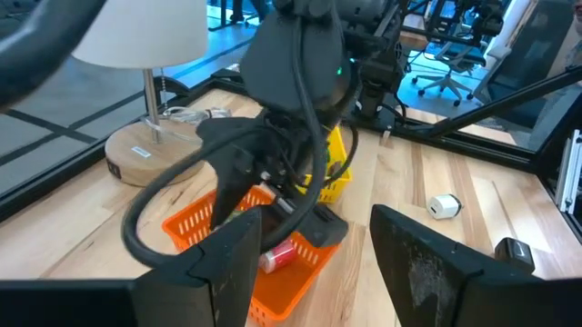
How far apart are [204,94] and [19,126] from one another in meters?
2.041

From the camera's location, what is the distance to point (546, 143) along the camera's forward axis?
1.826 ft

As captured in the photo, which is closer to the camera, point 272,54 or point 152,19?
point 272,54

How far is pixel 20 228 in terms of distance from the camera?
0.330 metres

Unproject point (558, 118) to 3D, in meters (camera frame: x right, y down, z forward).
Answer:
(0.492, -0.088, 0.539)

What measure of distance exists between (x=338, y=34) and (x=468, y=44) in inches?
72.74

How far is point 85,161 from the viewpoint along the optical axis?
42.1 centimetres

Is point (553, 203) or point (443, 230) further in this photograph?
point (553, 203)

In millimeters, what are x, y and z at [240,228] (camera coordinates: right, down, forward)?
(-15, 18, 84)

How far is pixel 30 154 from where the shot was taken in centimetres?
172.1

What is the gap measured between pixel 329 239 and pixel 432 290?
0.568 ft

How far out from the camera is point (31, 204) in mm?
358

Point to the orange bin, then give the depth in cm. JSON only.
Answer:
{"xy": [278, 289], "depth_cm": 31.4}

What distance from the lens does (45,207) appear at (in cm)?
35.8

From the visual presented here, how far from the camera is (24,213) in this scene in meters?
0.347

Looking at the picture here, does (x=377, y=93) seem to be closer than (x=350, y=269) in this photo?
No

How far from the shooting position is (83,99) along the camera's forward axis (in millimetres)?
2329

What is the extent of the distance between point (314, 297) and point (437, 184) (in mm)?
326
